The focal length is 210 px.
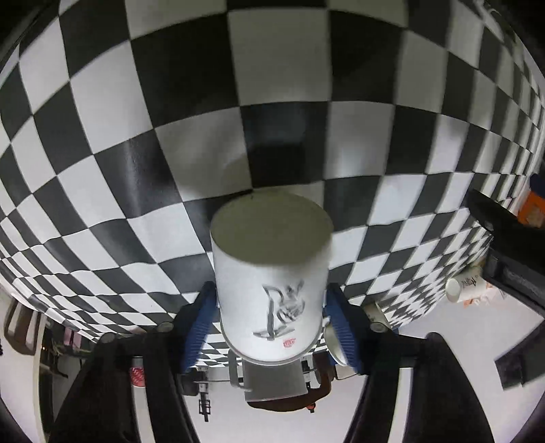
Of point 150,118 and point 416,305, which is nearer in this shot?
point 150,118

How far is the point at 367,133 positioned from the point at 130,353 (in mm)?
143

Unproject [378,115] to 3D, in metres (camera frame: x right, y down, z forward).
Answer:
(0.048, -0.051, 0.074)

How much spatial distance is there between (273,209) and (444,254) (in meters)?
0.25

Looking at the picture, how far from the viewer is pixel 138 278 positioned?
137mm

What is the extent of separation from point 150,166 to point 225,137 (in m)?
0.04

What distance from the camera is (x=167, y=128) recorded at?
0.222ft

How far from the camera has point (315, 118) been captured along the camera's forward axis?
75 millimetres

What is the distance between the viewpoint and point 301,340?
98 millimetres

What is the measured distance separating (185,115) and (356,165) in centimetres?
8.1

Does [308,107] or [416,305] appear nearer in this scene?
[308,107]

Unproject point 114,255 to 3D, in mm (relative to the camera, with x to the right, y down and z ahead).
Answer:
(-108, 17, 115)

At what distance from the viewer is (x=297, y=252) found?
0.260 feet

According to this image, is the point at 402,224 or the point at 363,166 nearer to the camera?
the point at 363,166

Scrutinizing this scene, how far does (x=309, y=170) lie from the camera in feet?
0.31

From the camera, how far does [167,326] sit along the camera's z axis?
0.08 meters

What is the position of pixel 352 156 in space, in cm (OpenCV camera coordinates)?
(3.9, -3.5, 9.0)

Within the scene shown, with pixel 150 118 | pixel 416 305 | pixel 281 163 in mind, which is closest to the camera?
pixel 150 118

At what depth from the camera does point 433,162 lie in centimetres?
9.5

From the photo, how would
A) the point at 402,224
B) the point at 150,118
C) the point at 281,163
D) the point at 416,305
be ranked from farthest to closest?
the point at 416,305, the point at 402,224, the point at 281,163, the point at 150,118

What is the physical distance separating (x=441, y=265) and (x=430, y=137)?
0.24m

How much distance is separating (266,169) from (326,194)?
36 mm

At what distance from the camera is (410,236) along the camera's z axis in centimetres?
15.3
